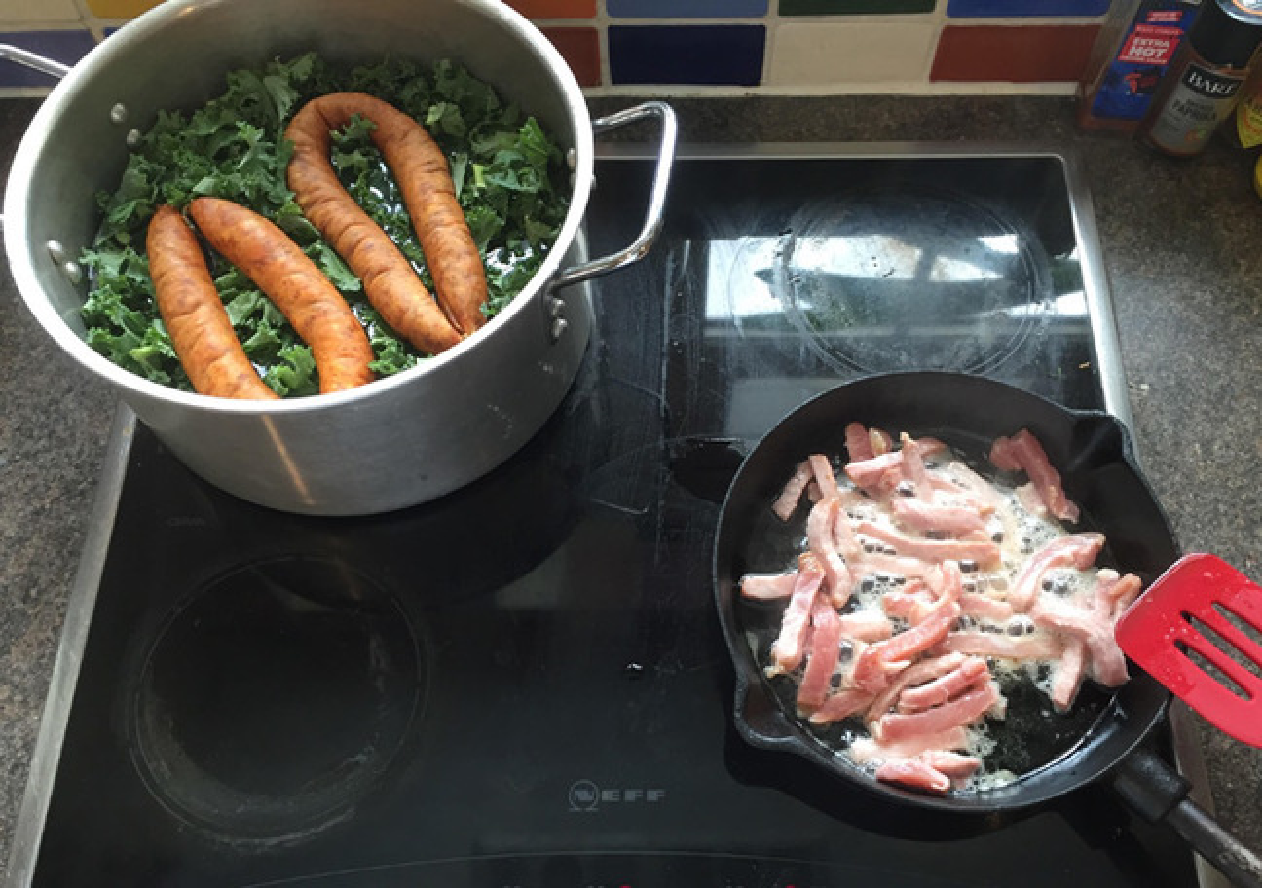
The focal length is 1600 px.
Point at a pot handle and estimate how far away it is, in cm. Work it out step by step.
Location: (653, 195)
Opposite edges: (602, 273), (665, 104)
Span in the image = sqrt((665 - 602)**2 + (273 - 104)**2) = 180 px
Actual span ~ 9.3 cm
Depth = focal length * actual span / span in the image = 1600 * 9.3 / 180 = 82.7 cm
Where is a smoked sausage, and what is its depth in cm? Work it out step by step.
Location: (371, 238)
Opposite edges: (318, 98), (464, 335)
Span in the image = sqrt((464 - 318)**2 + (335 - 98)**2) = 278 px
Actual span ~ 15.9 cm
Depth = focal length * actual span / span in the image = 1600 * 15.9 / 278 = 91.5 cm
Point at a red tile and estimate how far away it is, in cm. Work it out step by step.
Location: (1013, 53)
Opposite edges: (933, 59), (1089, 49)
Span in the image = sqrt((1089 - 933)**2 + (59 - 49)**2) = 156 px
Actual span ~ 10.2 cm
Depth = focal length * actual span / span in the image = 1600 * 10.2 / 156 = 104.6 cm
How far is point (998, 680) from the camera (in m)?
0.85
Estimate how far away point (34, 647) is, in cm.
89.8
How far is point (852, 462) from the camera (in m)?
0.93
